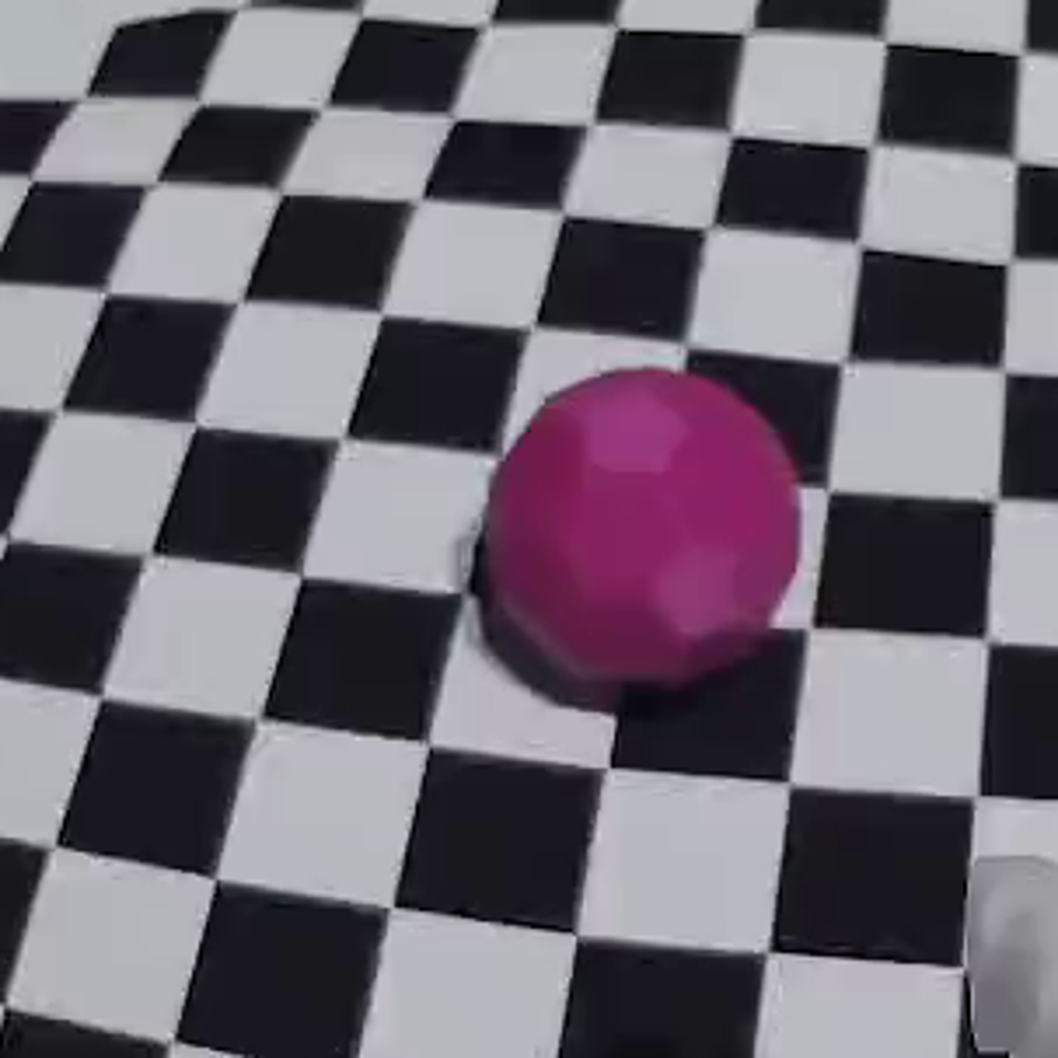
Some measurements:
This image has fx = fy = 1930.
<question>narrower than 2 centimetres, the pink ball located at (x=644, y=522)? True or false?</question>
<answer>false</answer>
